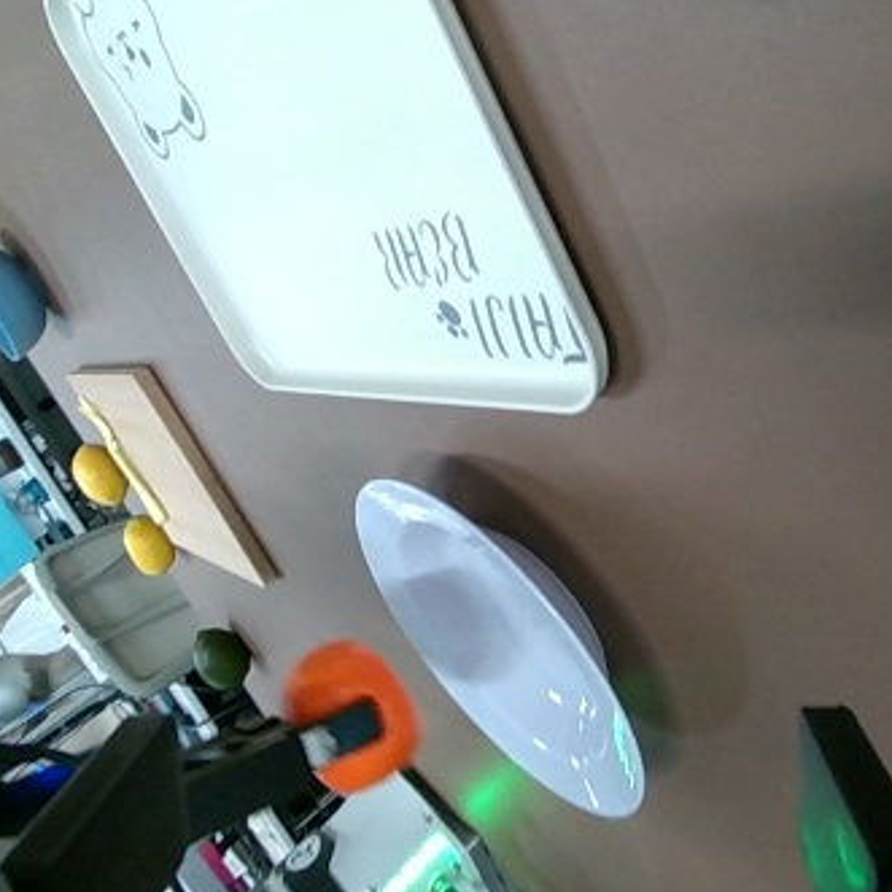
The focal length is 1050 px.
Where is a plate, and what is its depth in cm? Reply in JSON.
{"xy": [491, 621], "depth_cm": 60.0}
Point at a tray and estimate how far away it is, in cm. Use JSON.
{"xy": [260, 30], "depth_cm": 44.9}
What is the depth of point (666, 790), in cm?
57.5
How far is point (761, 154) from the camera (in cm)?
28.8
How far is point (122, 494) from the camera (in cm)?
130.8
